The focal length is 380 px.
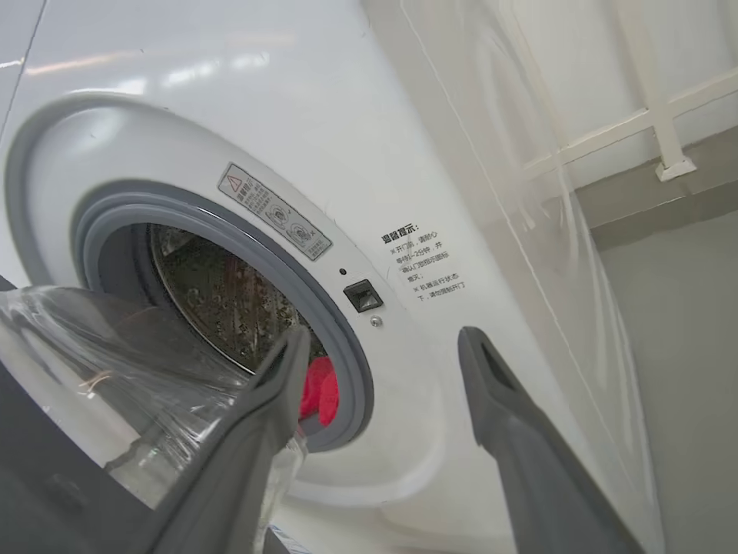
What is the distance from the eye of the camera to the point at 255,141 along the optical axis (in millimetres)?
211

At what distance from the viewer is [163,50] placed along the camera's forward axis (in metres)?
0.20

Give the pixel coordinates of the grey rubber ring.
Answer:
(336, 335)

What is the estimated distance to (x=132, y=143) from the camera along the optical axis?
10.68 inches

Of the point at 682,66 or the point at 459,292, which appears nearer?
the point at 459,292

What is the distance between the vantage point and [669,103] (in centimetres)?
91.3

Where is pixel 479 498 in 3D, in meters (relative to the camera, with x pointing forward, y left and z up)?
(0.322, -0.099, -0.200)

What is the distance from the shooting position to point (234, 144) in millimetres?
220

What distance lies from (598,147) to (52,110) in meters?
1.16

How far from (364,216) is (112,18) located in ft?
0.56

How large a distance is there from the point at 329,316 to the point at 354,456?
203 millimetres

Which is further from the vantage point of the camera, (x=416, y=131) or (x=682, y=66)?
(x=682, y=66)

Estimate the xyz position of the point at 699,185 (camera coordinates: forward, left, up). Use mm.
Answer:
(855, -760, 210)

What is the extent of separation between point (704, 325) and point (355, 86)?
2.495ft

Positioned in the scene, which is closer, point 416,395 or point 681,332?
point 416,395

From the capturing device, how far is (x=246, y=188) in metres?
0.26

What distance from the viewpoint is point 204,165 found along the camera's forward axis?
25.9cm

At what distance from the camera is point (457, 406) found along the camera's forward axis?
26.5 cm
